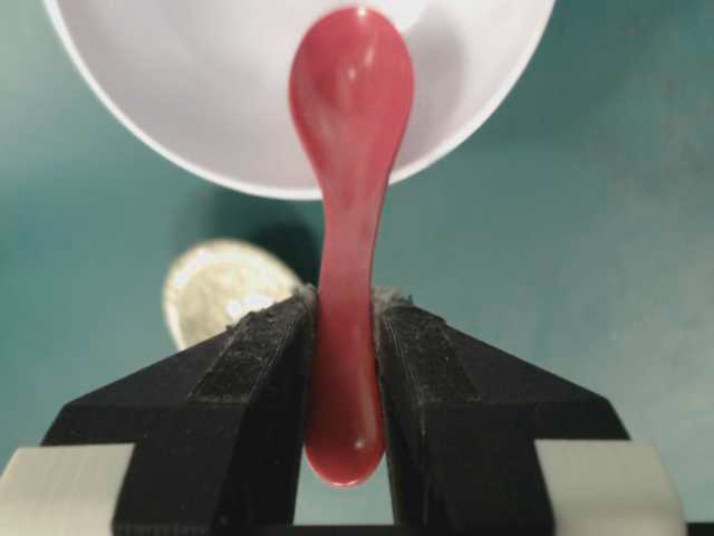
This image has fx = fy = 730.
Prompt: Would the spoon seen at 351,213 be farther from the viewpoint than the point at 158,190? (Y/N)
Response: N

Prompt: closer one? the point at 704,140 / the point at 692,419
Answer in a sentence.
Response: The point at 704,140 is nearer.

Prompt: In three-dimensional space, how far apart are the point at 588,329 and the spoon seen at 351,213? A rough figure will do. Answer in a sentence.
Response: It's about 17 cm.

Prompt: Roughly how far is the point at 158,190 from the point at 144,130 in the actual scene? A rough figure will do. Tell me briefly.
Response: About 8 cm.

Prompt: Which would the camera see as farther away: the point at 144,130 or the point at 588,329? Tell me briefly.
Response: The point at 588,329.

